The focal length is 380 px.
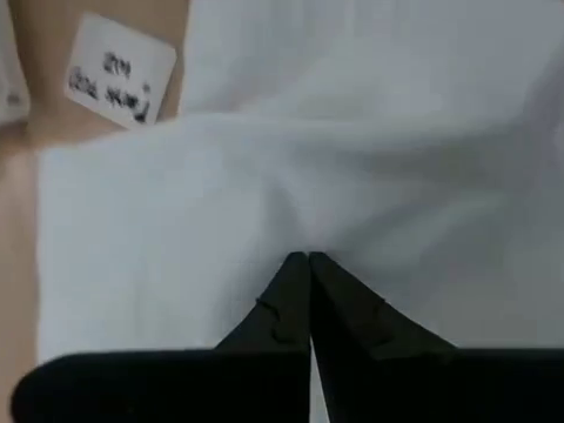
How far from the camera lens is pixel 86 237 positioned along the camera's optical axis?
158mm

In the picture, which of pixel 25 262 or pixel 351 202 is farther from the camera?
pixel 25 262

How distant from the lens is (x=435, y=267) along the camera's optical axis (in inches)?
4.32

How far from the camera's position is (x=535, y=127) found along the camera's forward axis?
10.0cm

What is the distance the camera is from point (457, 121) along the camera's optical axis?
0.327 ft

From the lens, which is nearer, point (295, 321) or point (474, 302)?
point (295, 321)

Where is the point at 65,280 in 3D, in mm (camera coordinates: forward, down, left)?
(166, 30, 96)

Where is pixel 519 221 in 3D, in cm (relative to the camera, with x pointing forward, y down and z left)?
(10.7, 0.3, -6.7)

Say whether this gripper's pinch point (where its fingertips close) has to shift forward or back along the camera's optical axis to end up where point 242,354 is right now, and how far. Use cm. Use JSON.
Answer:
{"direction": "back", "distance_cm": 7.3}

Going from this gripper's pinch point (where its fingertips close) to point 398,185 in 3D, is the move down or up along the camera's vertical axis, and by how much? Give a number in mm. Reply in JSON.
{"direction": "up", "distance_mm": 25}

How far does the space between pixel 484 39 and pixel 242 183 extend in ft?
0.258

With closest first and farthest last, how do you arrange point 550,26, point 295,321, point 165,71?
point 295,321 < point 550,26 < point 165,71

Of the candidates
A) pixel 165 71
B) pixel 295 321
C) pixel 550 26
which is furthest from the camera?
pixel 165 71

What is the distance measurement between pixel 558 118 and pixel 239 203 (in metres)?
0.092

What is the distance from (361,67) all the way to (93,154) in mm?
109

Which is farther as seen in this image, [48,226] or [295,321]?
[48,226]

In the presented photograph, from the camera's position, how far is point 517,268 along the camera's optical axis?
0.109 meters

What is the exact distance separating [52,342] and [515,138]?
0.650 ft

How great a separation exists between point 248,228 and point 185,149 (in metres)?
0.035

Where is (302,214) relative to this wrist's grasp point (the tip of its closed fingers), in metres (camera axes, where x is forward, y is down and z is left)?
(0.003, -0.017, 0.003)

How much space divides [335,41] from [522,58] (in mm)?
51

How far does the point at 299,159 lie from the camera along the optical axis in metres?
0.110

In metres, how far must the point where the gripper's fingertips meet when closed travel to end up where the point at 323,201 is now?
0.021

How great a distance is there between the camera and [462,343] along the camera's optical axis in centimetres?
11.6

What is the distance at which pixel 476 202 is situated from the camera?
0.105 metres

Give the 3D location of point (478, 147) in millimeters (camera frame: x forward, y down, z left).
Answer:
(100, -17, -52)

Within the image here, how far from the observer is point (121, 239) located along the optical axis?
150mm
